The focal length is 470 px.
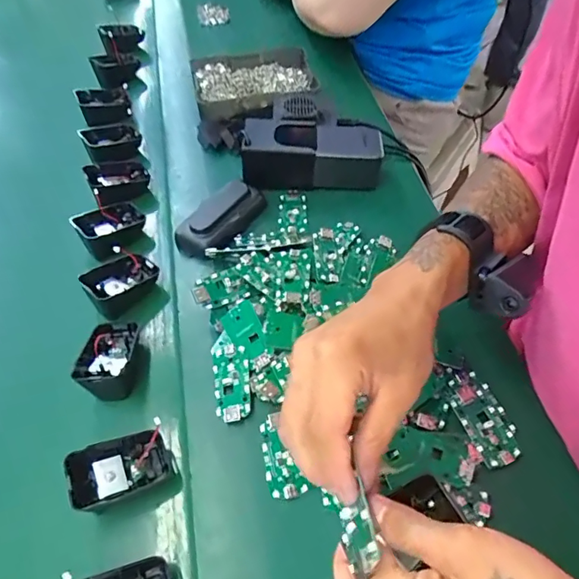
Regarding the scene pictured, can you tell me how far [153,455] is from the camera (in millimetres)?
367

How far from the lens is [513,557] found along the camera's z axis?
0.709 feet

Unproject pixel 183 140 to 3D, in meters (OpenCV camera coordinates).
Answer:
(-0.142, -0.199, 0.626)

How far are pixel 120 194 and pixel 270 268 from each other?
223mm

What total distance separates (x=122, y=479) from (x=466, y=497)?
25.3 cm

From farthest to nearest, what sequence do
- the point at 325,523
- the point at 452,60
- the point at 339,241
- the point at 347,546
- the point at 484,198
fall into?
the point at 452,60
the point at 339,241
the point at 484,198
the point at 325,523
the point at 347,546

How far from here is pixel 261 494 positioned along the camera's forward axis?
347mm

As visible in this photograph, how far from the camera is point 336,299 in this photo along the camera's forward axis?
1.392 feet

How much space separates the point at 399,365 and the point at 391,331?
0.064 feet

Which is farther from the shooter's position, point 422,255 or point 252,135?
point 252,135

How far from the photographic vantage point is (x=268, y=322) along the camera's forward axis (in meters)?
0.403

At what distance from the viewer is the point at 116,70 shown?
2.301 ft

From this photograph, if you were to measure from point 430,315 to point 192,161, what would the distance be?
16.12 inches

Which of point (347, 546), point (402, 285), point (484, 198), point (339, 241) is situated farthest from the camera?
point (339, 241)

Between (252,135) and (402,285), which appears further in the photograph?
(252,135)

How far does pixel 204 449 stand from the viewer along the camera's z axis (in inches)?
14.55

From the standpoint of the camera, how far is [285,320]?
407 millimetres

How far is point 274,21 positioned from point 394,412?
3.250 ft

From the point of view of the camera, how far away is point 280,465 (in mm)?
359

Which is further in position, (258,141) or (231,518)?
(258,141)

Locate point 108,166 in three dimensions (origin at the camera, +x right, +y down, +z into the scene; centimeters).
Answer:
(-21.3, -14.5, 55.2)

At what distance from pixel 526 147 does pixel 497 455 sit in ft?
0.788

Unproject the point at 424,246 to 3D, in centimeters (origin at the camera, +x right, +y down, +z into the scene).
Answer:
(9.5, -3.0, 33.1)
